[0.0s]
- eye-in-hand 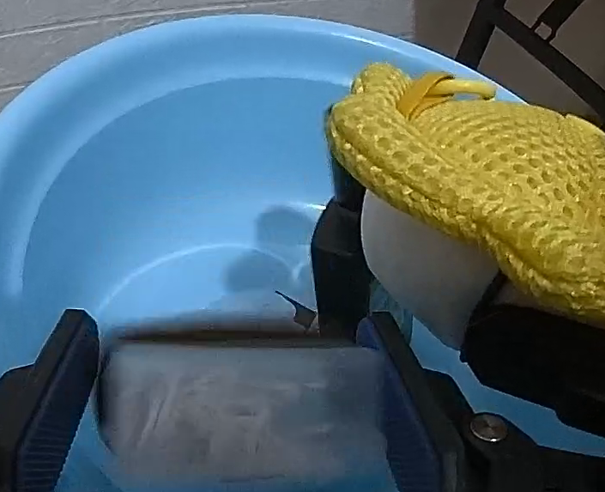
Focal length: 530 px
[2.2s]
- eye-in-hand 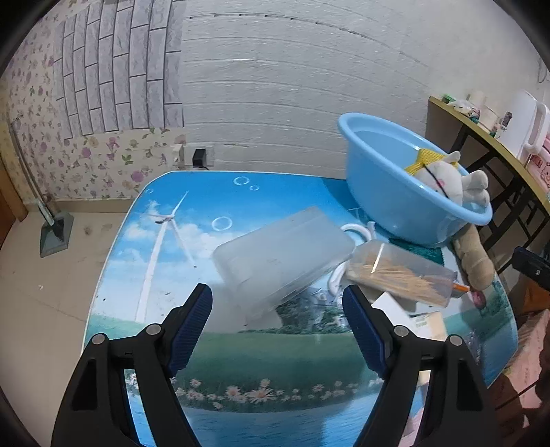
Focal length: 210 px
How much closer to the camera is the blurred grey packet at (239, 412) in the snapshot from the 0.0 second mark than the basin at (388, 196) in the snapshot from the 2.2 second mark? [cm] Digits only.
9.6
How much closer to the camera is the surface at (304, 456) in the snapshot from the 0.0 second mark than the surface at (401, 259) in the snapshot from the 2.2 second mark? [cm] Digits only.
3.6
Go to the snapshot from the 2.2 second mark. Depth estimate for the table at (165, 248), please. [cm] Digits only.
18.5
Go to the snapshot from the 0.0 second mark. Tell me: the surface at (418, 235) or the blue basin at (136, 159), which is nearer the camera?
surface at (418, 235)
